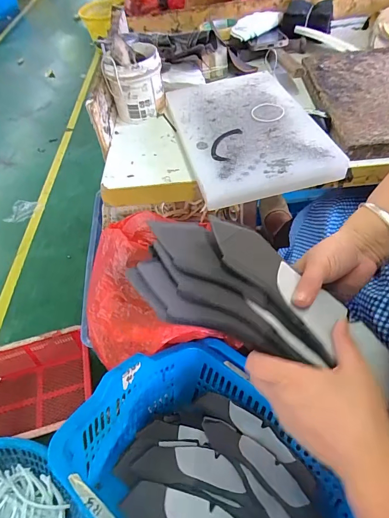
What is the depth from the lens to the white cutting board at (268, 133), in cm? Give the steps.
Opposite edges: (197, 184), (342, 150)
True size parallel to the image plane ≈ 23.4 cm
Apparent size = √((342 − 197)² + (184 − 150)²) = 149 px
Focal length ≈ 340 px
Depth = focal length × true size / apparent size = 340 × 23.4 / 149 = 53.4 cm
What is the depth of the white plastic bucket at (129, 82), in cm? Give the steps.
Opposite edges: (131, 43), (154, 117)
True size parallel to the image plane ≈ 13.6 cm
Apparent size = √((154 − 131)² + (117 − 43)²) = 77 px
Depth = focal length × true size / apparent size = 340 × 13.6 / 77 = 60.1 cm
